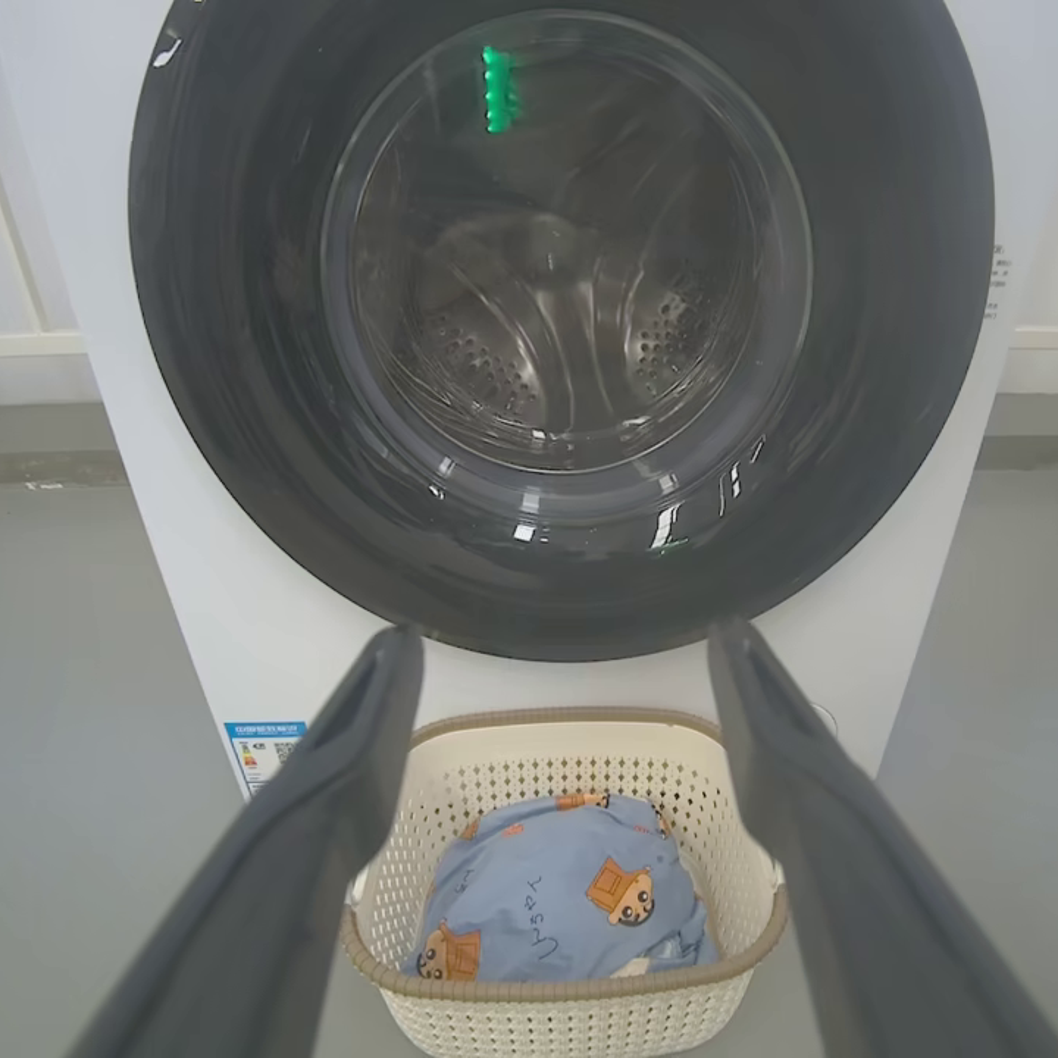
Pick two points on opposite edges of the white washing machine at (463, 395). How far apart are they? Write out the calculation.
True size ≈ 56.5 cm
Endpoints: (103, 395), (992, 395)
Size in the image = 992 - 103 = 889 px
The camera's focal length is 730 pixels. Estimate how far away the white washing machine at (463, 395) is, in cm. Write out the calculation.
Depth = focal length * true size / size in the image = 730 * 56.5 / 889 = 46.4 cm
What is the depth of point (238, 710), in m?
0.565
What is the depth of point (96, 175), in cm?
38.6
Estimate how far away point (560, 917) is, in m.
0.493
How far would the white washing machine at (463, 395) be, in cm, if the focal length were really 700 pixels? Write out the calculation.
Depth = focal length * true size / size in the image = 700 * 56.5 / 889 = 44.5 cm
